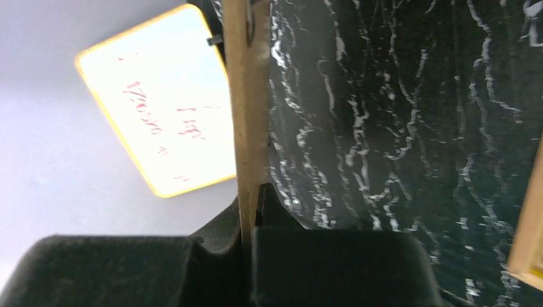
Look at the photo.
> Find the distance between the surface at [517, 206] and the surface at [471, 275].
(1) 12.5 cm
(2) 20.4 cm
1
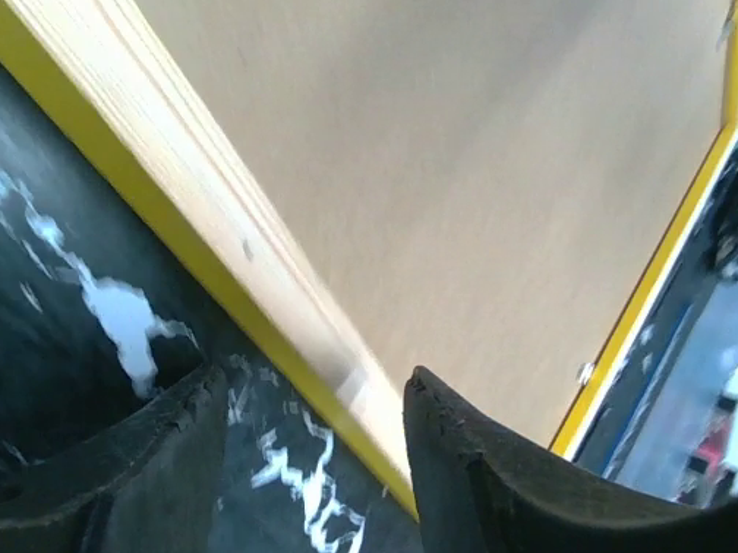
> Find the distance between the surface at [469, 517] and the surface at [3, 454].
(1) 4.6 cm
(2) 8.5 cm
2
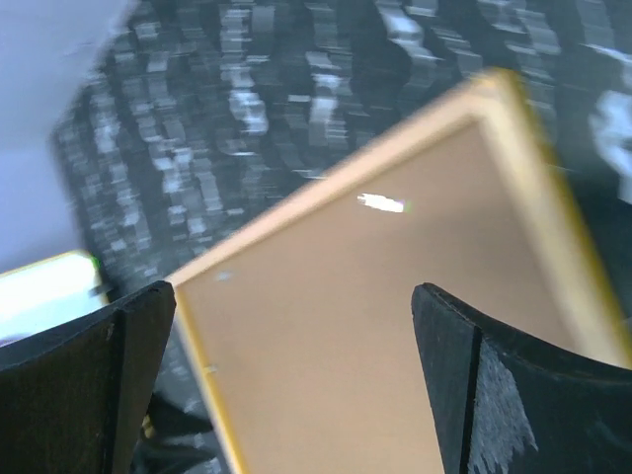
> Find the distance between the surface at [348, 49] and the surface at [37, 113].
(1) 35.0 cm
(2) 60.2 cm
2
